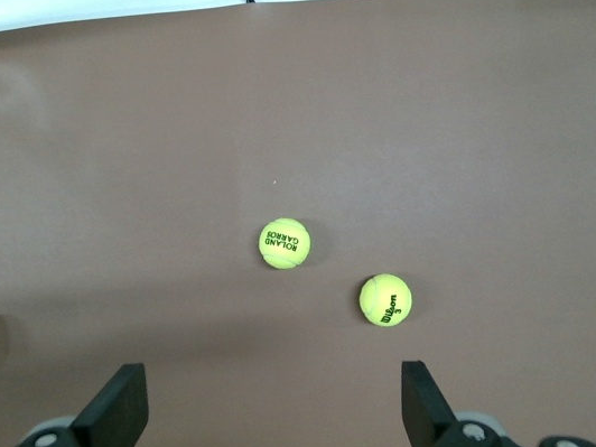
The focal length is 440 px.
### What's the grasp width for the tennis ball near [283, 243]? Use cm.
I'd say 6.6 cm.

